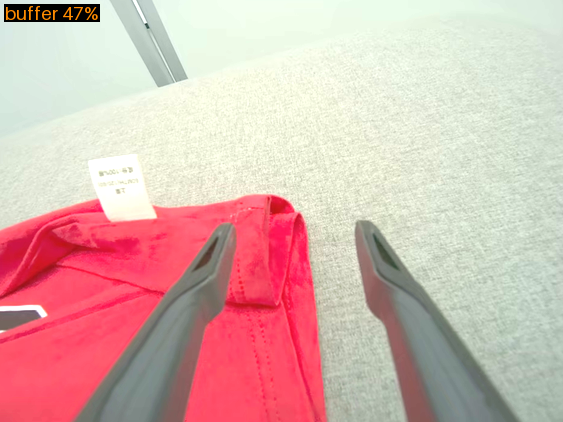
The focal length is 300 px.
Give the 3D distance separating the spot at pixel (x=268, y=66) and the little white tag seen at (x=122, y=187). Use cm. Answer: 25.5 cm
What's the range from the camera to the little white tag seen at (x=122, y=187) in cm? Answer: 14.0 cm
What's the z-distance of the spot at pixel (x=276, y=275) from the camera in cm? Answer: 13.4 cm
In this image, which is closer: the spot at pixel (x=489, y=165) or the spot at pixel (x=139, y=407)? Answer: The spot at pixel (x=139, y=407)
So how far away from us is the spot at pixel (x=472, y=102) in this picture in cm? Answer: 21.0 cm
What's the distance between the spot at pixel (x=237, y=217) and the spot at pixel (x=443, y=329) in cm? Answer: 8.4 cm
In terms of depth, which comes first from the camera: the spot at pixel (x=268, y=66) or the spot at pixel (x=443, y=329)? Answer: The spot at pixel (x=443, y=329)
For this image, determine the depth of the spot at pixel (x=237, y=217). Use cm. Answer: 12.6 cm
